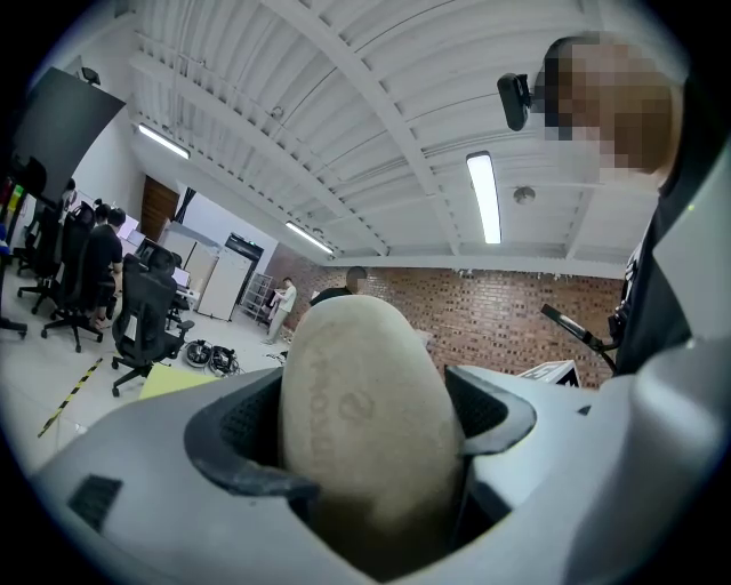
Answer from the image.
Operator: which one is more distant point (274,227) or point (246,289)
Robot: point (246,289)
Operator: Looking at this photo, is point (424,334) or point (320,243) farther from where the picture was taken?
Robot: point (320,243)
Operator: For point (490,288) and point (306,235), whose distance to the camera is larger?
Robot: point (306,235)
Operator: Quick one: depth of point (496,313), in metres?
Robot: 1.98 meters
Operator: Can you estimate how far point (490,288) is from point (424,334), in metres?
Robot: 1.15 meters
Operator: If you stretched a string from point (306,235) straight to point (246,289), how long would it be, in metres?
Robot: 4.15 meters
